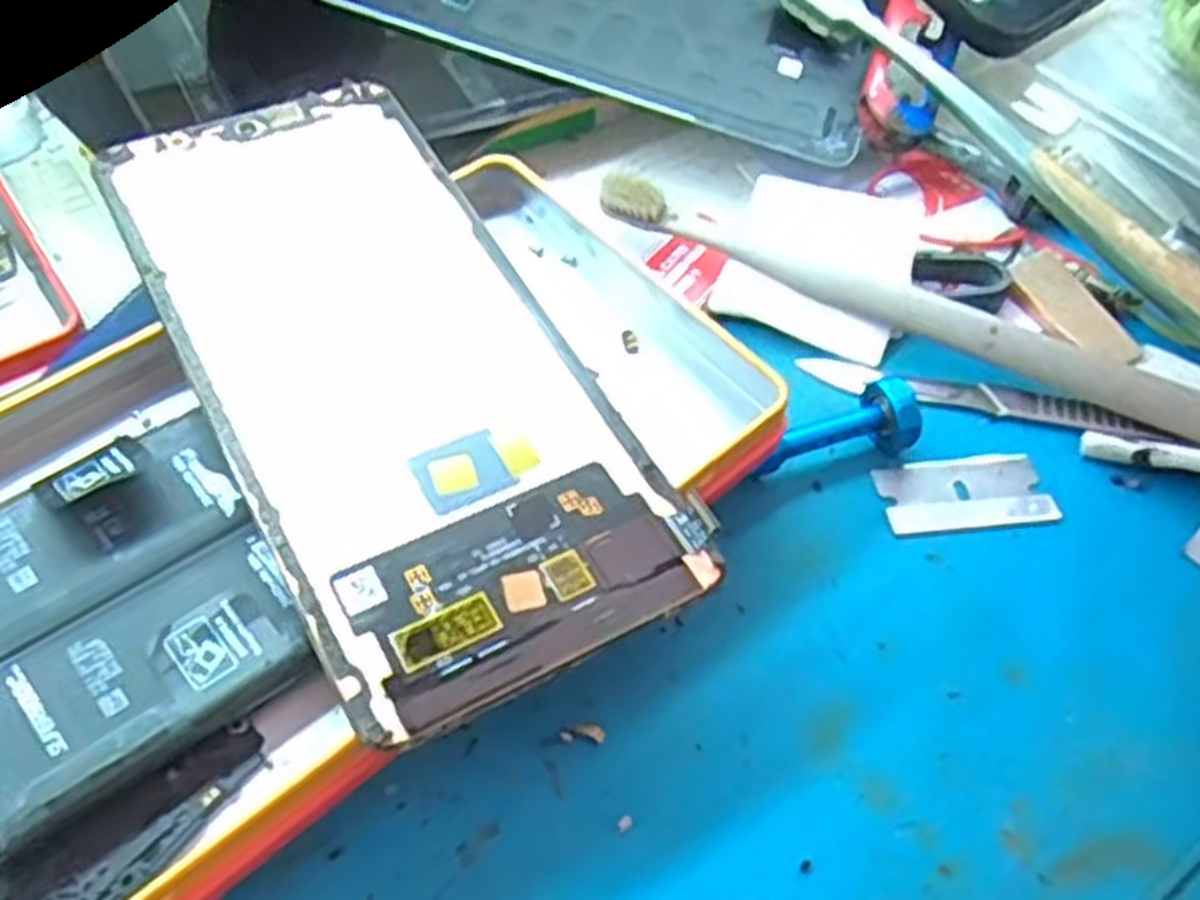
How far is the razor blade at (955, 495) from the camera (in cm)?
24.0
